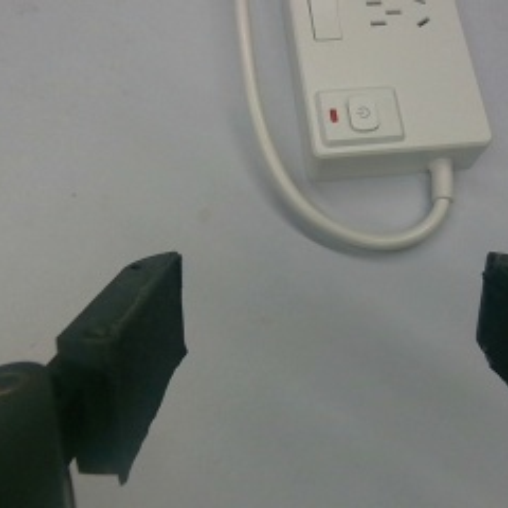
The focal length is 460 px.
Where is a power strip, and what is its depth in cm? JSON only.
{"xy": [388, 92], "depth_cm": 21.3}
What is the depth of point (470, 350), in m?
0.208
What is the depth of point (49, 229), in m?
0.211
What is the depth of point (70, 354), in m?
0.067
